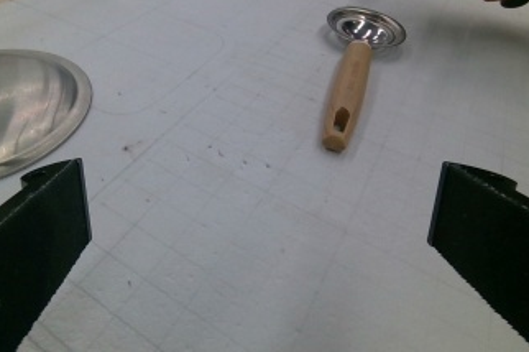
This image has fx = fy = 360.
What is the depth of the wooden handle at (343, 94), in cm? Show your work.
Physical span ≈ 2.1 cm
Edge pixels: (332, 92), (361, 99)
Span in the image = √((361 - 332)² + (99 - 92)²) = 30 px
Depth = focal length × physical span / span in the image = 360 × 2.1 / 30 = 25.2 cm
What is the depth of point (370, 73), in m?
0.307
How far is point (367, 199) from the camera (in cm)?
20.8
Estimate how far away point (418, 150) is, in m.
0.240
